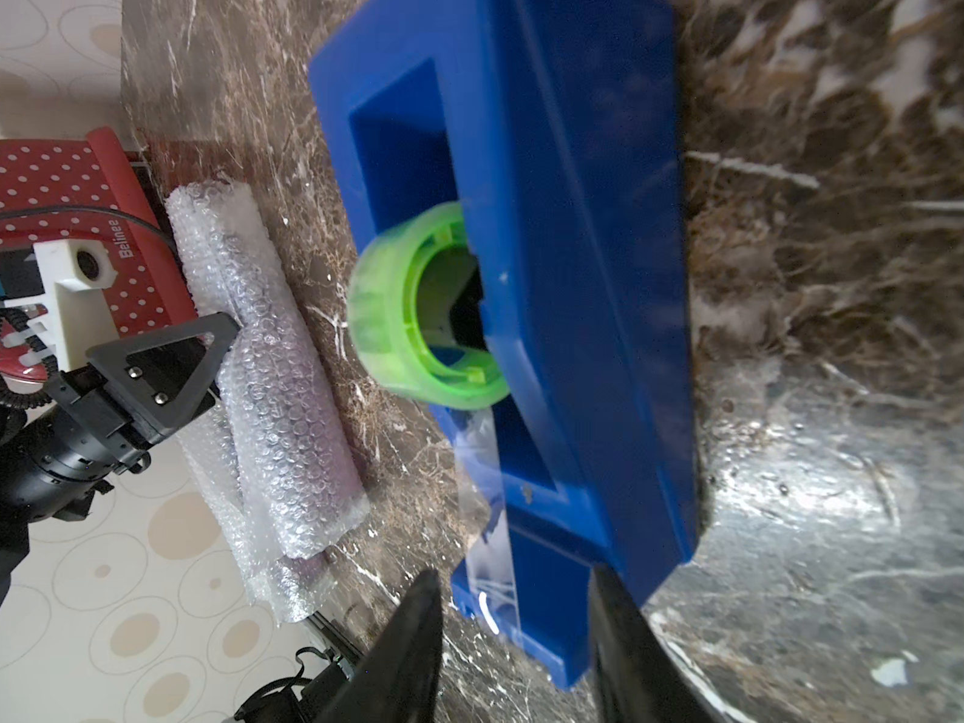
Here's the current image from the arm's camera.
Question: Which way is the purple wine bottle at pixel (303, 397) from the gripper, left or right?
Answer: left

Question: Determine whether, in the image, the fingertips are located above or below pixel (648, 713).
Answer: above

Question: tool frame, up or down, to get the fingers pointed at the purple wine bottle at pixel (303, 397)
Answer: down

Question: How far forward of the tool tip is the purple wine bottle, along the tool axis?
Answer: 7.6 in

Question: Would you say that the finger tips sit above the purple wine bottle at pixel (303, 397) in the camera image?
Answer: no

